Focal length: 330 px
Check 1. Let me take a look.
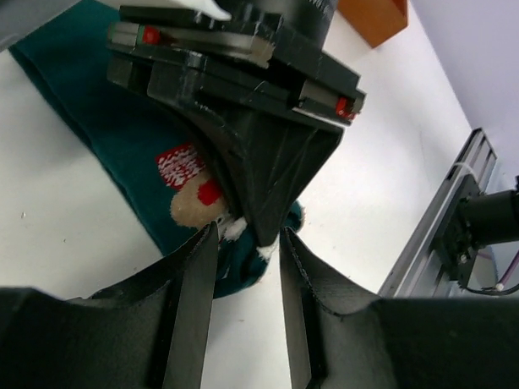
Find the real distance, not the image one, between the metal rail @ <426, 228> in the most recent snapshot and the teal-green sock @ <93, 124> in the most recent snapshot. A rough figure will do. 35 centimeters
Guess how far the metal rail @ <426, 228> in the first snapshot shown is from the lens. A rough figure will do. 38 centimeters
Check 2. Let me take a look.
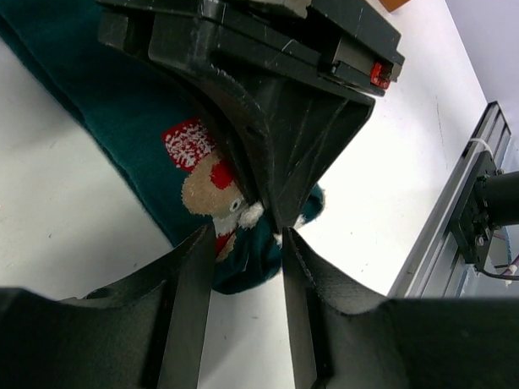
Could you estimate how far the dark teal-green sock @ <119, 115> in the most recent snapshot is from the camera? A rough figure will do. 14 centimeters
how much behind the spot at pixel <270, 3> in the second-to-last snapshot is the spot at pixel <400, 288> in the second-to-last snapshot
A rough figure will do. 20 centimeters
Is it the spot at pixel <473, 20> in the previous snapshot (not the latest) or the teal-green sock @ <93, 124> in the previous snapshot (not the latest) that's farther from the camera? the spot at pixel <473, 20> in the previous snapshot (not the latest)
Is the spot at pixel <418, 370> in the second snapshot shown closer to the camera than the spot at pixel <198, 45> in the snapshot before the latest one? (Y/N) Y
